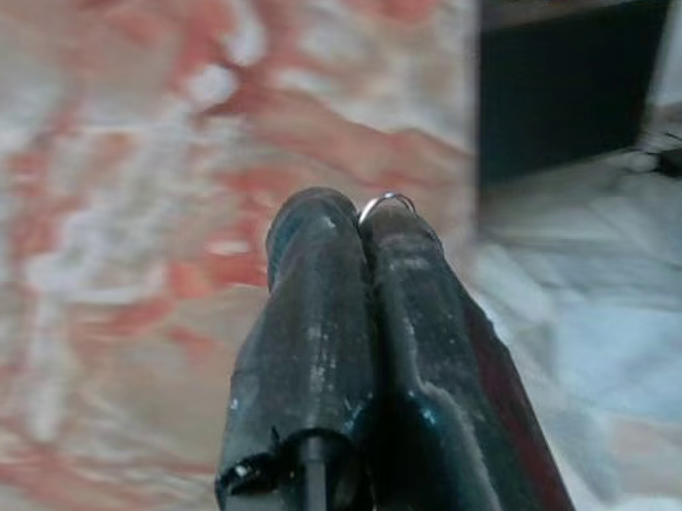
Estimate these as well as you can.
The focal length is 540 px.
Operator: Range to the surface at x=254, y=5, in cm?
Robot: 29.7
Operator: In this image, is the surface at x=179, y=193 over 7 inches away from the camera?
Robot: Yes
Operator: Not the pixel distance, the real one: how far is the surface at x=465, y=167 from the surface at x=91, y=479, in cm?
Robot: 42.4
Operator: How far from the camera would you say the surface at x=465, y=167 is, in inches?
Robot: 15.6
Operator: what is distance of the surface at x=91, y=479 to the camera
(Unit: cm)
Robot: 47.2
